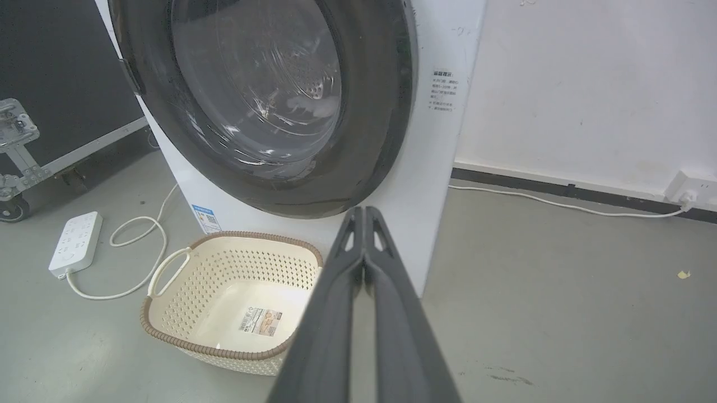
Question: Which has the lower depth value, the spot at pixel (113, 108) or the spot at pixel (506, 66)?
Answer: The spot at pixel (506, 66)

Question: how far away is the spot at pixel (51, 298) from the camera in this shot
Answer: About 65.3 cm

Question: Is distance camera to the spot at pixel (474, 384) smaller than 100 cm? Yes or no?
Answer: Yes

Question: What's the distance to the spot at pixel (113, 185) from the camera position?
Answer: About 104.7 cm

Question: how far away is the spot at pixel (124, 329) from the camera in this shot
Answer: About 58.7 cm

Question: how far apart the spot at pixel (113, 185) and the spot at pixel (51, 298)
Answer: About 52.8 cm

